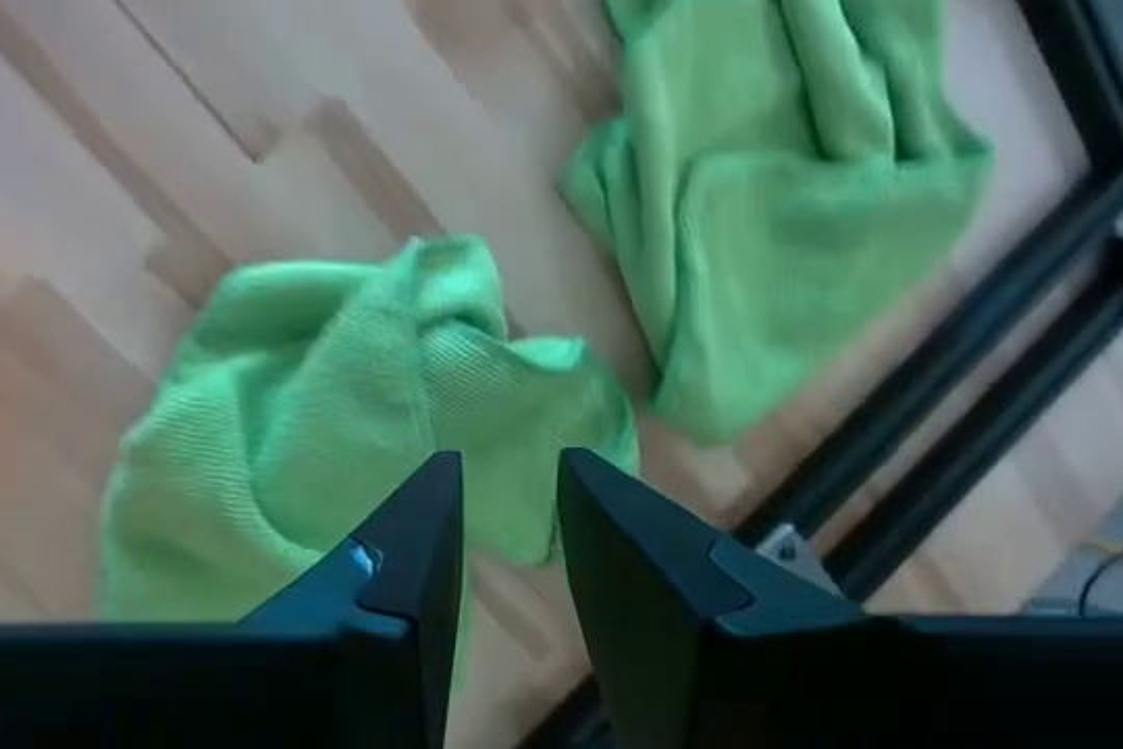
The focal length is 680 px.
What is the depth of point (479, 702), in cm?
32.4
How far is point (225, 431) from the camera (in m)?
0.237
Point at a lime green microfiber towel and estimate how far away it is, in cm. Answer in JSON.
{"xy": [348, 367], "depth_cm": 24.6}
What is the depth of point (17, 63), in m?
0.244
